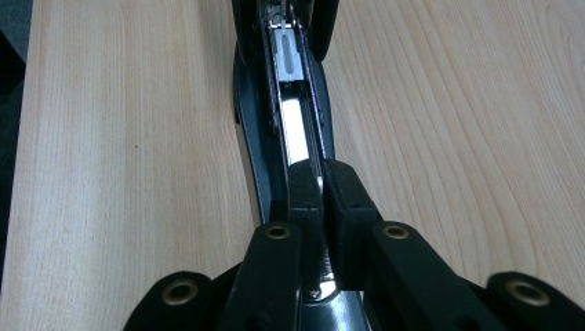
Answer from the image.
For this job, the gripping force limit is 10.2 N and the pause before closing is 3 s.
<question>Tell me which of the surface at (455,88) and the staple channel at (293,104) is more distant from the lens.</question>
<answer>surface at (455,88)</answer>
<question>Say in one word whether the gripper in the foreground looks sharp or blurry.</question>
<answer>Sharp</answer>
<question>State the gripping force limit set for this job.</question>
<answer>The gripping force limit is 10.2 N.</answer>
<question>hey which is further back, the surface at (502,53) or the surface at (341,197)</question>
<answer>surface at (502,53)</answer>
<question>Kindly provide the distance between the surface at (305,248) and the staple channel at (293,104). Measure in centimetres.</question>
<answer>7.1</answer>
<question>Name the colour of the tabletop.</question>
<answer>Light brown, like pale wood</answer>
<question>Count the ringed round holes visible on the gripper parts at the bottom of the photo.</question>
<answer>There are four ringed round holes.</answer>
